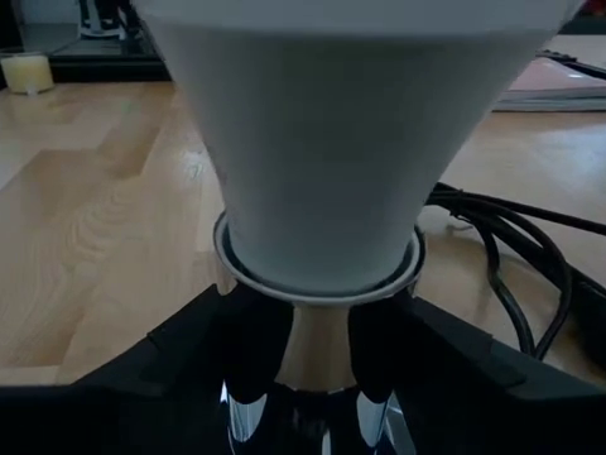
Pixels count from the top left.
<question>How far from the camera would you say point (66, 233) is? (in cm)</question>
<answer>21.5 cm.</answer>
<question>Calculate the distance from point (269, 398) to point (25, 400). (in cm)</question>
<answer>6.1 cm.</answer>
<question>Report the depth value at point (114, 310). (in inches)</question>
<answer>6.6 in.</answer>
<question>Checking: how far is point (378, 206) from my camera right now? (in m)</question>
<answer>0.066 m.</answer>
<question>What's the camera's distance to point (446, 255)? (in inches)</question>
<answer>8.5 in.</answer>
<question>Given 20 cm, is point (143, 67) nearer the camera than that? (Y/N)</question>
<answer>N.</answer>
